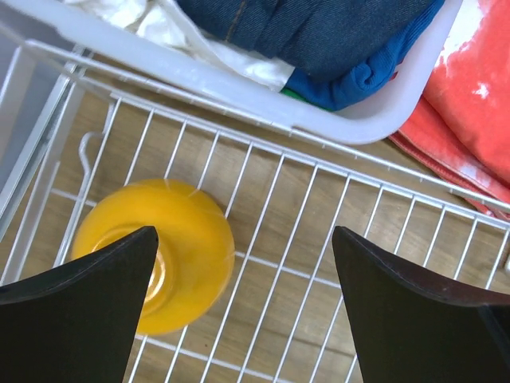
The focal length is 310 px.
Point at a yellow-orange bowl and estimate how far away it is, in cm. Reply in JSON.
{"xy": [171, 247], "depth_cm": 18.2}
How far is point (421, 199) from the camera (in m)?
0.24
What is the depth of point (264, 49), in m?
0.18
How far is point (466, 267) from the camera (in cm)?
28.8
